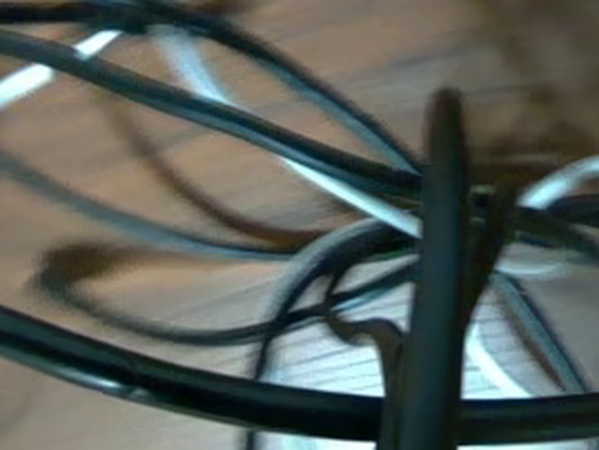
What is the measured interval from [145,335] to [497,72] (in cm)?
12.8

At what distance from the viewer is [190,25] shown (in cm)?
20.1

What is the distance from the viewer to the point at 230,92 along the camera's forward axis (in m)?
0.202

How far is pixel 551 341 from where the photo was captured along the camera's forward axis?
7.32 inches

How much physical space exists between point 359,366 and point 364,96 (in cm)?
7.5

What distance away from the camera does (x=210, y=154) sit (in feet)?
0.679

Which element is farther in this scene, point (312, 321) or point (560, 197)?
point (312, 321)

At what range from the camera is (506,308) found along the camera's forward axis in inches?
7.39

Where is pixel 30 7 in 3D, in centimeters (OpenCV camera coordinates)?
(-7.3, -5.9, 21.4)

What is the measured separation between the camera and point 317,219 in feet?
0.658

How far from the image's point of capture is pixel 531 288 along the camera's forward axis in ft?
0.608

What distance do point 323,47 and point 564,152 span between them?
0.067 m

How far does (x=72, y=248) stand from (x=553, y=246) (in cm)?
14.1

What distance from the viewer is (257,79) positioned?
0.199m

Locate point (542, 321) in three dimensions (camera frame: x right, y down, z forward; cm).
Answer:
(6.5, 2.6, 18.6)

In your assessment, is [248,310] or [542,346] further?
[248,310]

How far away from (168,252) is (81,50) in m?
0.060

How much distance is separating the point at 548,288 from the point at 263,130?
0.086 m

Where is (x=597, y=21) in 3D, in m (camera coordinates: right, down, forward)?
(0.072, -0.049, 0.170)

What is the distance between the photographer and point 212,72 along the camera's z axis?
20.2cm

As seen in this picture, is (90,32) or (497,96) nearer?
(497,96)
